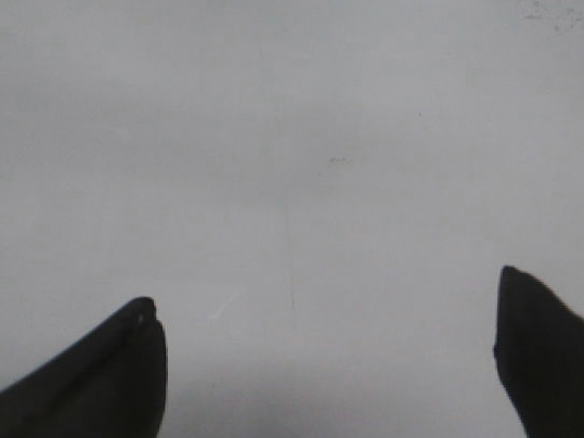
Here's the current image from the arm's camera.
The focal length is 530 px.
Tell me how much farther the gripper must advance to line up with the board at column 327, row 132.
19.7 centimetres
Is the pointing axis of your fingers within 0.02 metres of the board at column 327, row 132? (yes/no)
Yes
